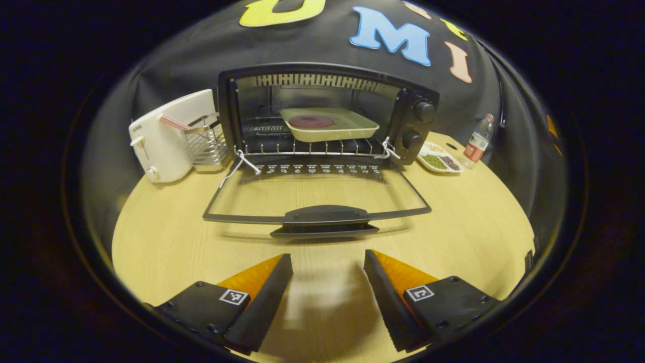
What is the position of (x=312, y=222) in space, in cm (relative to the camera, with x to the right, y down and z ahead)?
(-1.0, 4.1, 15.3)

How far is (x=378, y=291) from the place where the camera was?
9.0 centimetres

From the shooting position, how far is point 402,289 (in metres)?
0.07

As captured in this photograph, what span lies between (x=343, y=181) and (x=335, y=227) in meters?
0.12

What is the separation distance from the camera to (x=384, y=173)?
0.30 m

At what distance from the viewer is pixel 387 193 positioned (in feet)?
0.82

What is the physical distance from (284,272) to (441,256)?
0.655ft

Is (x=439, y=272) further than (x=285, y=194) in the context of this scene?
No

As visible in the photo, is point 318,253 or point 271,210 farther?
point 271,210

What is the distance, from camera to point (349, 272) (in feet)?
0.49

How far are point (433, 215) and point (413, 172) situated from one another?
128mm

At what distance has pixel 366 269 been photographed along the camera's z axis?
13.0 centimetres

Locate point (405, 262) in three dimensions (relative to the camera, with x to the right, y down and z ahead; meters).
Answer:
(0.100, 0.106, 0.155)

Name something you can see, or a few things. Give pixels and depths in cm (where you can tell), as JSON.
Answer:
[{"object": "door handle", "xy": [325, 217], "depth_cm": 16.0}, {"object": "table", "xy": [166, 237]}]

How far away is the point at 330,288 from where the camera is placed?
0.13 meters

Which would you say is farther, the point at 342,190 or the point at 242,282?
the point at 342,190

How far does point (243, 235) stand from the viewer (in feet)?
0.58

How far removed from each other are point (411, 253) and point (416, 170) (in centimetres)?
23.0
